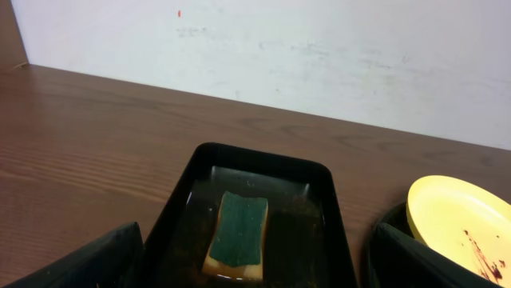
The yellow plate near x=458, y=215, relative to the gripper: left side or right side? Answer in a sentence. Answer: With respect to the fingers, the yellow plate near x=458, y=215 is located on the right.
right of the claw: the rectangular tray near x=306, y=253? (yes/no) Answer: Yes
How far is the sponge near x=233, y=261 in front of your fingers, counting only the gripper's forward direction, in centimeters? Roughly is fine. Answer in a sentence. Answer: The approach depth from the fingertips to the sponge near x=233, y=261 is about 11 cm.
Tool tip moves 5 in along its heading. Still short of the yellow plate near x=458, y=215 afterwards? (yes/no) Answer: Yes
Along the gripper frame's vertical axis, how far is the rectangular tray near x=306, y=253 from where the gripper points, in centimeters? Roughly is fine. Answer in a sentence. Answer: The TCP, moving up or down in the gripper's own frame to center on the rectangular tray near x=306, y=253, needs to go 16 cm down.
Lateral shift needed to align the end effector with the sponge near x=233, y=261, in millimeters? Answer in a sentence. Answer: The left/right displacement of the sponge near x=233, y=261 relative to the tool tip is 23 mm left.
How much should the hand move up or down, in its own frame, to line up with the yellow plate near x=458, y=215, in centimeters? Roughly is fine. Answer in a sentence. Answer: The gripper's vertical error to the yellow plate near x=458, y=215, expressed in its own frame, is 17 cm down.
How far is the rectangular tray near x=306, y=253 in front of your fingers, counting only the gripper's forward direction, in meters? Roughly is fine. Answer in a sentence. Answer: Only counting the approach direction, the rectangular tray near x=306, y=253 is forward of the fingertip plane by 0.13 m.
